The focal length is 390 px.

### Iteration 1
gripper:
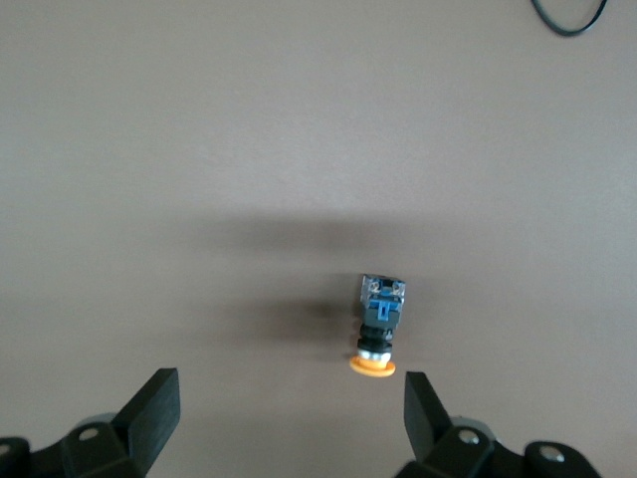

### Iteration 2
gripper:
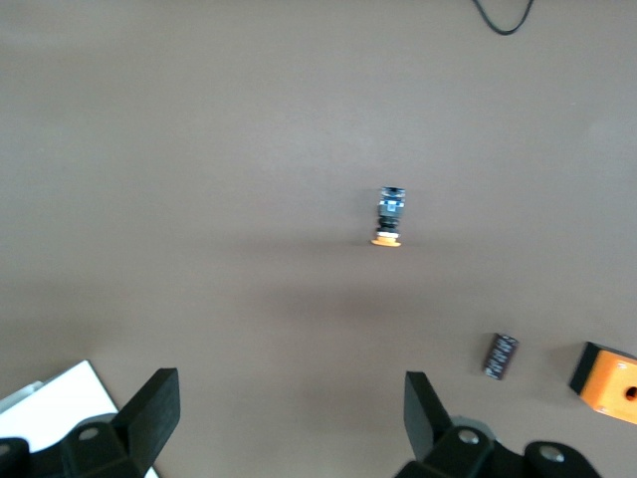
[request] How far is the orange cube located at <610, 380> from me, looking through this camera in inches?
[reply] Roughly 19.9 inches
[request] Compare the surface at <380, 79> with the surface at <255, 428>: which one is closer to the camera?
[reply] The surface at <380, 79>
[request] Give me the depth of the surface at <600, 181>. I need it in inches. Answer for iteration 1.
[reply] Roughly 13.2 inches
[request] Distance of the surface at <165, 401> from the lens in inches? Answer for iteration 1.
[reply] Roughly 5.4 inches
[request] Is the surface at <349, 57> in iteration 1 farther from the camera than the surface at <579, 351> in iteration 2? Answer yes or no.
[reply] No
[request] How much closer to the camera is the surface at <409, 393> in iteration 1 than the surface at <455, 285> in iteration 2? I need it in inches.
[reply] 16.6 inches
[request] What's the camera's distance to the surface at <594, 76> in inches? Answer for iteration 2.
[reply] Roughly 20.0 inches
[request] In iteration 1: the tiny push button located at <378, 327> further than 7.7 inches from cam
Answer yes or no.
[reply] Yes
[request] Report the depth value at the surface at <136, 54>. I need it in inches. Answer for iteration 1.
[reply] Roughly 12.5 inches
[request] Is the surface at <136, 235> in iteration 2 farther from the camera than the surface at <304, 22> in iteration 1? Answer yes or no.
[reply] Yes
